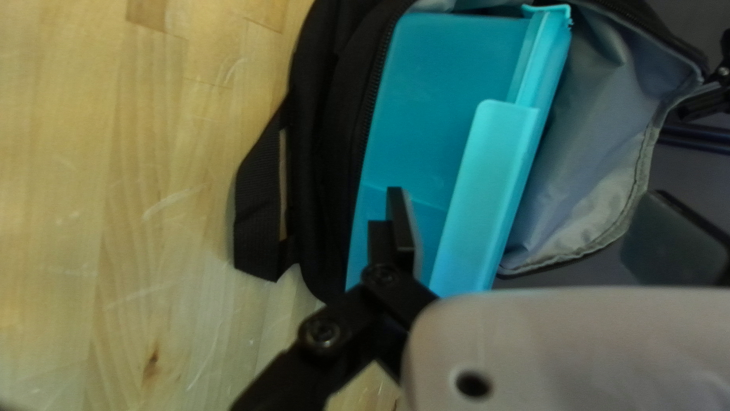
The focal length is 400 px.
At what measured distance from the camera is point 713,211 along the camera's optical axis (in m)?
0.652

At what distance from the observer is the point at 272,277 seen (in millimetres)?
261

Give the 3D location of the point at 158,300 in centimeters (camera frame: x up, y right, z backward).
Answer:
(-5.5, -10.9, -21.7)

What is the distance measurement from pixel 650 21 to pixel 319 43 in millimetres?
238

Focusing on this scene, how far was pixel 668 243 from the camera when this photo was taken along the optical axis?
0.129 m

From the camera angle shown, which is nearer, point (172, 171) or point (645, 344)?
point (645, 344)

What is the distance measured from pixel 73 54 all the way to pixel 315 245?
177 millimetres

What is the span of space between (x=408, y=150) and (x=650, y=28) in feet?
0.697

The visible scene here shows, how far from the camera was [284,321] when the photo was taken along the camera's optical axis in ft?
1.015

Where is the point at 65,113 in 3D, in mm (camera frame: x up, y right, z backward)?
(35, -118, -161)

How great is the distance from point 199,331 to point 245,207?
85 mm

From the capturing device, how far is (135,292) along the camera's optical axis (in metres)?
0.205

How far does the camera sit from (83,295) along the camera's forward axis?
186 mm

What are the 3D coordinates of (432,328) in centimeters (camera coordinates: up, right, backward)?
(-2.4, 1.4, -7.3)

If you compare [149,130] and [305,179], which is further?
[305,179]

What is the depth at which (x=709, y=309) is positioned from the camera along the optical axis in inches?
2.95

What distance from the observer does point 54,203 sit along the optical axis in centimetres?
16.6

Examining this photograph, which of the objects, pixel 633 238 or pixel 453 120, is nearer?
pixel 633 238

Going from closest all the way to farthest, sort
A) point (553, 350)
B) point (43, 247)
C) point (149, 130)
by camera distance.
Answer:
point (553, 350) → point (43, 247) → point (149, 130)

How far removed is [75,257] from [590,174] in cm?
37.8

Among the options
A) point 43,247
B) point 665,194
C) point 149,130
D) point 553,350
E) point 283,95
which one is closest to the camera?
point 553,350

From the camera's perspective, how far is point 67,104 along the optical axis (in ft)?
0.528

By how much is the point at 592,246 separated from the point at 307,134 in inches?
11.39
